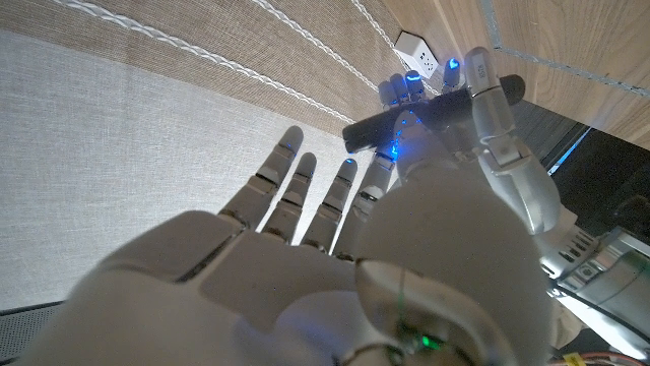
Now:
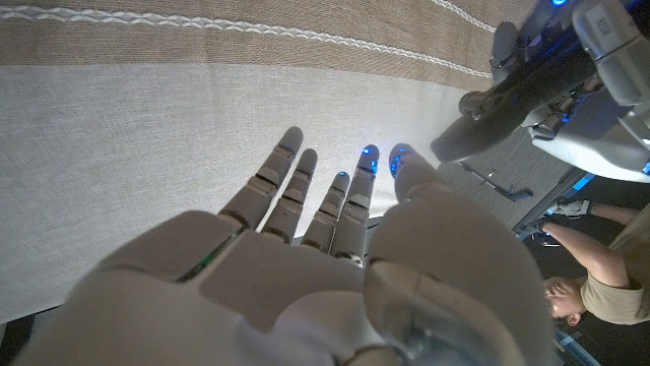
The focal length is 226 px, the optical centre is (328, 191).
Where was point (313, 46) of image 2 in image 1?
[253, 84]
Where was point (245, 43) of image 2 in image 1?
[177, 58]
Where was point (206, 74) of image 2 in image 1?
[121, 74]
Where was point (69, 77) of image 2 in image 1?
out of view
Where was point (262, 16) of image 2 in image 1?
[201, 41]
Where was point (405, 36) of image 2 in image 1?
[341, 102]
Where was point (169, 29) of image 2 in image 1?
[81, 15]
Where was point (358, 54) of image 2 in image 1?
[296, 104]
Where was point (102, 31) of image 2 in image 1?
out of view
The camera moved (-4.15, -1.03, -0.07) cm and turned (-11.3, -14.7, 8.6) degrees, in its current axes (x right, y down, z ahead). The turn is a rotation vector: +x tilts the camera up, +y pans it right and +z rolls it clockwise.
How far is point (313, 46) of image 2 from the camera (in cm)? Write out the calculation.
In image 1: (253, 84)
Lens distortion: small, but non-square pixels can throw off triangulation
Depth ≈ 42.7 cm
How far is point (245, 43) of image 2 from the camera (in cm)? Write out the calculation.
In image 1: (177, 58)
Lens distortion: small, but non-square pixels can throw off triangulation
Depth ≈ 37.3 cm
